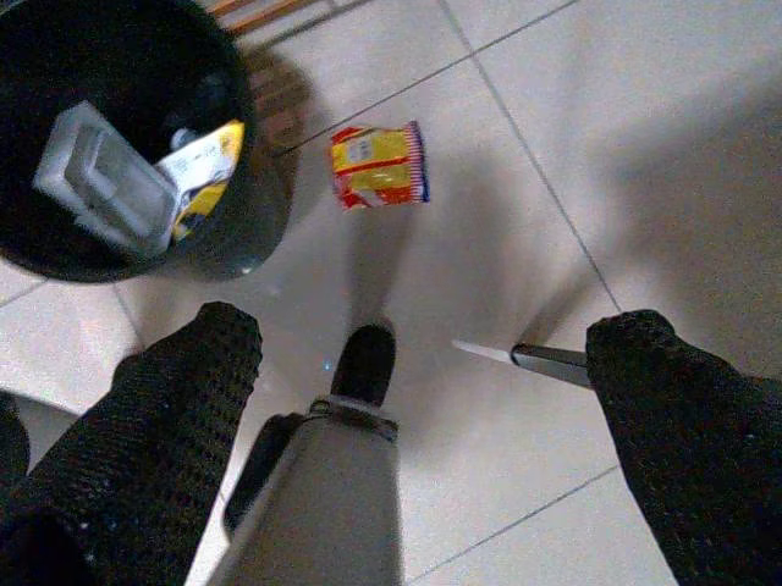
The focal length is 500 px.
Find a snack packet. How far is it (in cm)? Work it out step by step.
Location: (375, 162)
Endpoints: (332, 170), (424, 161)
Span in pixels = √((424 − 332)² + (170 − 161)²) = 92 px
Physical span ≈ 11.1 cm
Depth = focal length × physical span / span in pixels = 500 × 11.1 / 92 = 60.3 cm
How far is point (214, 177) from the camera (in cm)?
54.8
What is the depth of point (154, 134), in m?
0.591
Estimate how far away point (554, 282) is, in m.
0.613
